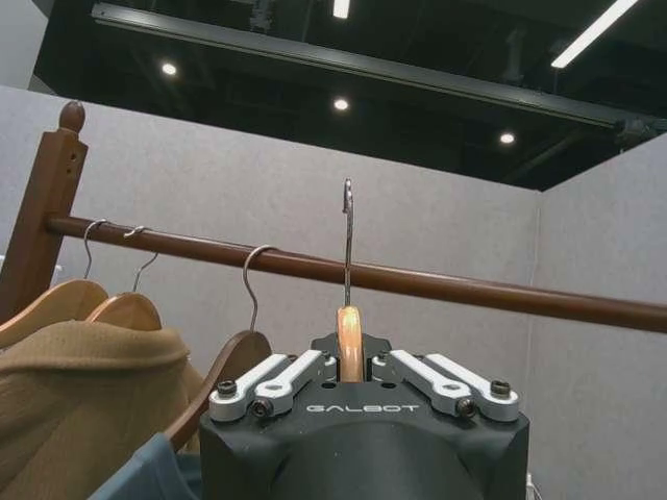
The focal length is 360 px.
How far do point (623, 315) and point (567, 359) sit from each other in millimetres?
1029

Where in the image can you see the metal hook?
[348,224]

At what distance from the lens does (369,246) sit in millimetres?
964

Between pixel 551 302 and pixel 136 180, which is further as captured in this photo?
pixel 136 180

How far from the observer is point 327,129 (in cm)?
320.7

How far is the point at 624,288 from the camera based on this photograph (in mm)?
1060

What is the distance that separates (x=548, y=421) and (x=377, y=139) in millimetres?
2524

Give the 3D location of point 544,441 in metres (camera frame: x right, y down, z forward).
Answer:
(0.690, 0.675, 1.186)

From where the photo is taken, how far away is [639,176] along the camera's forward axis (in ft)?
3.577

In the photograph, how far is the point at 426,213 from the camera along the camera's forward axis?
1.038 m

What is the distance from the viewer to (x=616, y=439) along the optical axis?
0.999 metres

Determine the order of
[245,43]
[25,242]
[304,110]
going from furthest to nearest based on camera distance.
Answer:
[304,110] > [245,43] > [25,242]

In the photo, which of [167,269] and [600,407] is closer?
[167,269]

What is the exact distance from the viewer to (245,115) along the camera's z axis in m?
3.310

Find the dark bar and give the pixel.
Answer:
(438, 282)

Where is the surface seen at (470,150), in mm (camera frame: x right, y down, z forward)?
(1265, -793, 3369)

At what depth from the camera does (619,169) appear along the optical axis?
1.150 meters

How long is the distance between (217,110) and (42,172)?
10.306 feet

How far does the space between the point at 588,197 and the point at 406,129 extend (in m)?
2.179
